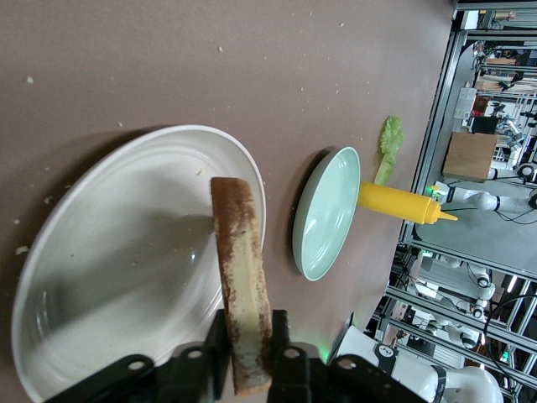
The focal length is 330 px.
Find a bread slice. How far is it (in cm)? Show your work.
Position in the image: (248, 314)
Opposite edges: (222, 287), (264, 282)
Apparent size = sqrt((264 - 222)**2 + (287 - 282)**2) = 42 px
True size ~ 1.9 cm
Distance = focal length * true size / apparent size = 330 * 1.9 / 42 = 14.9 cm
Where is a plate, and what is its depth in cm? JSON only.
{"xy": [120, 280], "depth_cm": 20.5}
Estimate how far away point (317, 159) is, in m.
0.439
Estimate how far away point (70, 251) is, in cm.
16.9
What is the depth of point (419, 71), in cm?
85.5
